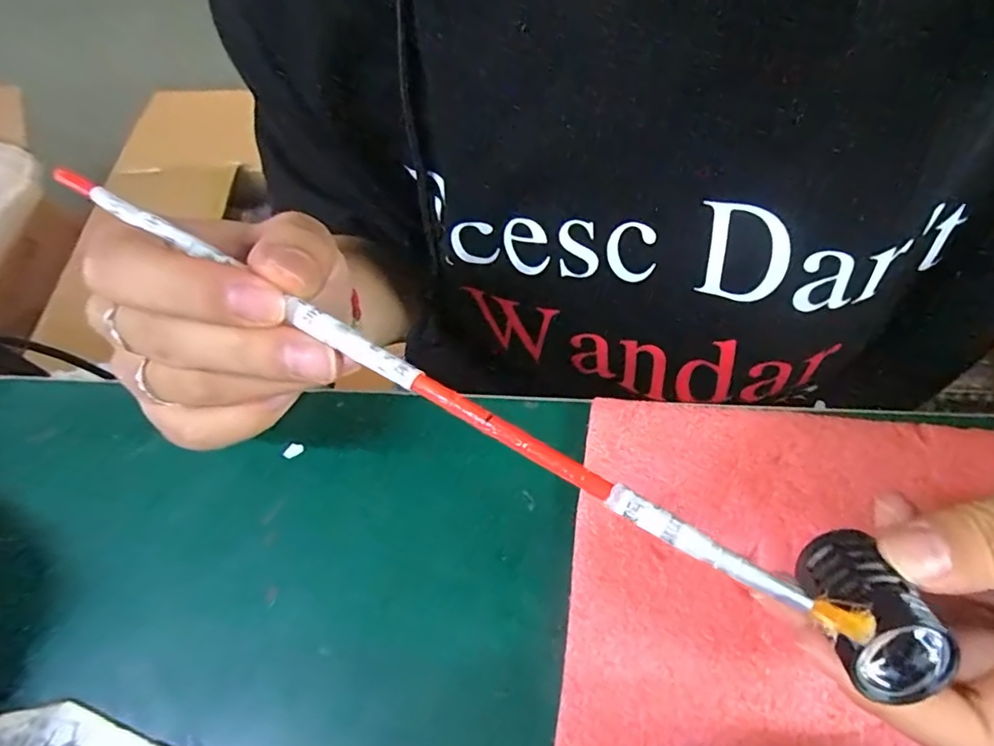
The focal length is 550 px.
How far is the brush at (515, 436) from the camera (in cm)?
13.8
